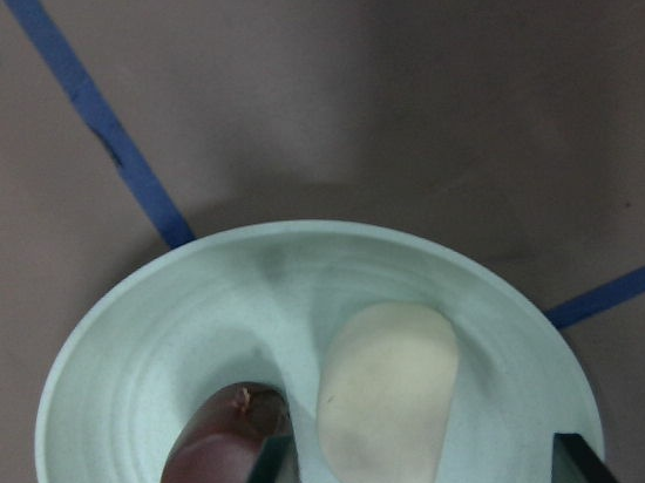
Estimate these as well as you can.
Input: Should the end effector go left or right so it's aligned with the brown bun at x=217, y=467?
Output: left
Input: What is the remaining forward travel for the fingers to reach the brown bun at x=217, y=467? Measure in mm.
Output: 10 mm
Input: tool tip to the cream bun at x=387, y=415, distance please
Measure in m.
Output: 0.016 m
